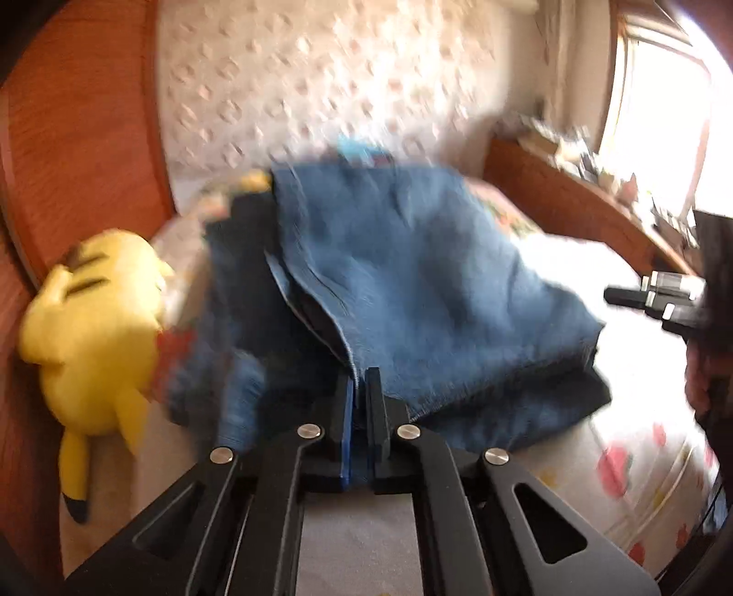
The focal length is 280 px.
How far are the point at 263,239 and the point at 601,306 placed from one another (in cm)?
37.1

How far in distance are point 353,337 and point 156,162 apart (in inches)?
40.58

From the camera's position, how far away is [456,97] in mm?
1400

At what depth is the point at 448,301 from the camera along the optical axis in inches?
7.13

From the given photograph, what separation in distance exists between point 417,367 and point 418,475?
0.282ft

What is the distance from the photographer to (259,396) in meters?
0.13

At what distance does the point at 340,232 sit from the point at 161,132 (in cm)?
101.3

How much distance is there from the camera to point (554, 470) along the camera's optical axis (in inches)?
5.08

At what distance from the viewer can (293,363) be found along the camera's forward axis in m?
0.14

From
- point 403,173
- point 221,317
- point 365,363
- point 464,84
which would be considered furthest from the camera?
point 464,84

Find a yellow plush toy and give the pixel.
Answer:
(95, 330)

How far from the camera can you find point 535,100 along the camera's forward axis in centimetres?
139.9

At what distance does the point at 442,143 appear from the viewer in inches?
64.12

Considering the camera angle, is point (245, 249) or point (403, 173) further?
point (403, 173)

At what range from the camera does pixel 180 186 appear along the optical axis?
1.54 meters

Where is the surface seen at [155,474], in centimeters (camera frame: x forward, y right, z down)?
(10.9, -11.5, 9.3)

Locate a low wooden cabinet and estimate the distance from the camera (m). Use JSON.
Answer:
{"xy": [572, 206], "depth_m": 1.133}

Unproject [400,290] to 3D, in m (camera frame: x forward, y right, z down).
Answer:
(0.182, 0.027, -0.012)

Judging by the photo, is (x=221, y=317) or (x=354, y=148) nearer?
(x=221, y=317)
